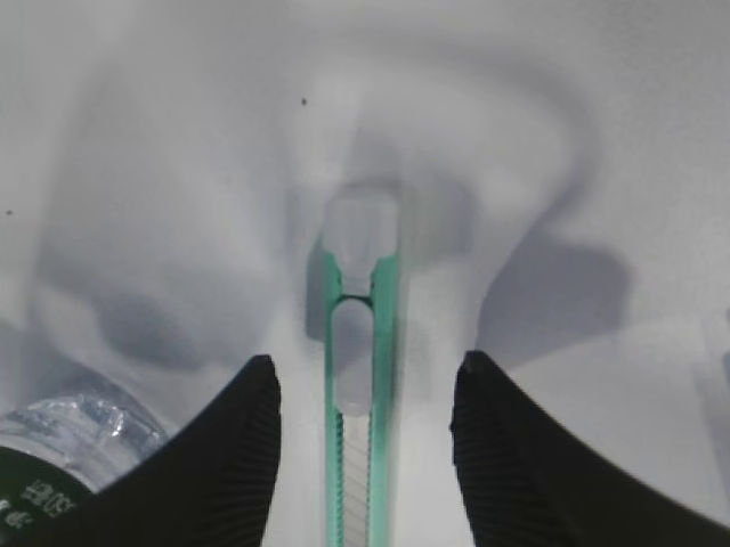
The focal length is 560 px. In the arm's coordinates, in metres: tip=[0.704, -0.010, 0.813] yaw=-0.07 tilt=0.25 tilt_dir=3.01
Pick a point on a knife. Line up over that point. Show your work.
Knife: at (359, 400)
Going straight down, the gripper lands at: (363, 363)
Error right in the image ~ -0.001 m
Error up in the image ~ -0.010 m
Image right, in the arm's axes = (cos(yaw), sin(yaw)) = (cos(-0.07), sin(-0.07)) = (0.998, -0.070)
Image up, in the arm's axes = (-sin(yaw), cos(yaw)) = (0.070, 0.998)
Move = error right * image right + error up * image up = -0.001 * (0.998, -0.070) + (-0.010) * (0.070, 0.998) = (-0.002, -0.010) m
Target = tip + move = (0.704, -0.010) + (-0.002, -0.010) = (0.702, -0.020) m
Distance to move = sqrt((-0.002)**2 + (-0.010)**2) = 0.010 m
Lined up before the move (within 0.02 m)? 0.010 < 0.02, so yes
